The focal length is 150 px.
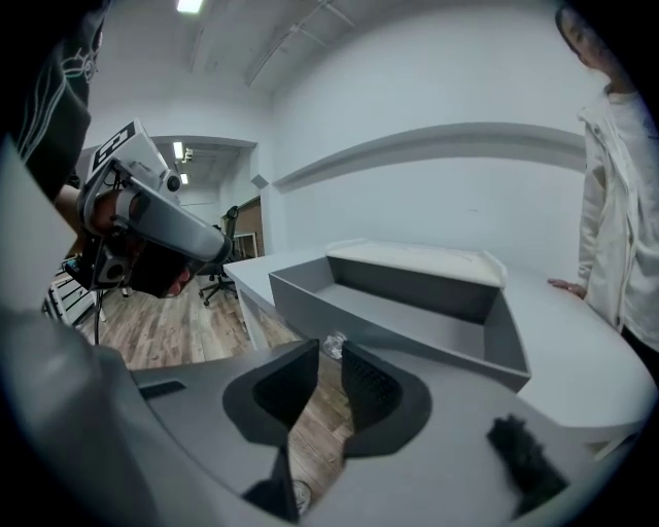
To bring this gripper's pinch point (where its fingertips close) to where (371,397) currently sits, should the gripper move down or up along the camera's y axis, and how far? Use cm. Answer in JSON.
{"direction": "down", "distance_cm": 2.0}

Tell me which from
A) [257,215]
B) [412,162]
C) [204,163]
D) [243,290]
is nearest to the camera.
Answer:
[243,290]

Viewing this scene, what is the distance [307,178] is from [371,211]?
89.6 cm

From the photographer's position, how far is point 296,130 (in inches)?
54.24

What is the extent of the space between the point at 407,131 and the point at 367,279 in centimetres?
104.0

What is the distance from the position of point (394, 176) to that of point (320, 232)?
90.3cm

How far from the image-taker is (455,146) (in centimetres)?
64.8

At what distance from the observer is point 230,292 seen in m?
1.825

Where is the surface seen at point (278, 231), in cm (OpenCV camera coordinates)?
(-74.5, -44.9, 214.2)

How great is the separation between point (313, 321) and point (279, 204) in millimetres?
2233

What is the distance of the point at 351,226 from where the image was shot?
1.330 m

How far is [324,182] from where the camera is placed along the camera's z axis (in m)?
1.436

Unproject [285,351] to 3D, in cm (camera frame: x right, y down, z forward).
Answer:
(-2.7, 5.4, 8.5)

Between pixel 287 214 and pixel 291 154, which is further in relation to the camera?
pixel 287 214

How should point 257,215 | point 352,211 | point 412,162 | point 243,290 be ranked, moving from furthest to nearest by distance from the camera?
1. point 257,215
2. point 352,211
3. point 412,162
4. point 243,290

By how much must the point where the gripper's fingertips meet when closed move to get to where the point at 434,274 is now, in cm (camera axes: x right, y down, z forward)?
(11.9, -4.0, 4.4)

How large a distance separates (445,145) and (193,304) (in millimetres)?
2817

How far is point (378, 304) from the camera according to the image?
0.641 feet

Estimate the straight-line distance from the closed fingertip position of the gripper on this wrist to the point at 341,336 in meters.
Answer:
0.019

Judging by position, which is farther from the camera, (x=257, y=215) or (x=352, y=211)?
(x=257, y=215)

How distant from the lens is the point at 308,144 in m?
1.302

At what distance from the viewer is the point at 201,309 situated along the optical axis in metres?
1.420

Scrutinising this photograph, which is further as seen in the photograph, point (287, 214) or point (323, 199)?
point (287, 214)

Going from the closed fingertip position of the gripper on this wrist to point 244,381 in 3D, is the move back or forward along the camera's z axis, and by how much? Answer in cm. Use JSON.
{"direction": "back", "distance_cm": 5.5}

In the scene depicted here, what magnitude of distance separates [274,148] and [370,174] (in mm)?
1481

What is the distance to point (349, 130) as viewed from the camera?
972 mm

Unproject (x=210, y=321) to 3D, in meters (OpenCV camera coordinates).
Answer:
(-1.149, 0.569, 1.222)
